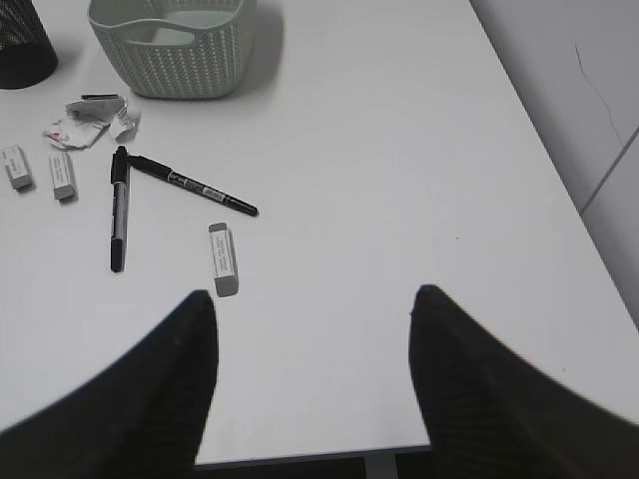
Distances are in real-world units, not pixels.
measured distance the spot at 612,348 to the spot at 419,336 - 31 cm
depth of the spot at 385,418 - 33 cm
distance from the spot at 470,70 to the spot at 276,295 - 35 cm
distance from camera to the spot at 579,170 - 47 cm
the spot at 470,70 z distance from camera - 56 cm
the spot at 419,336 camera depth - 11 cm
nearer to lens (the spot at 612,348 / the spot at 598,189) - the spot at 612,348
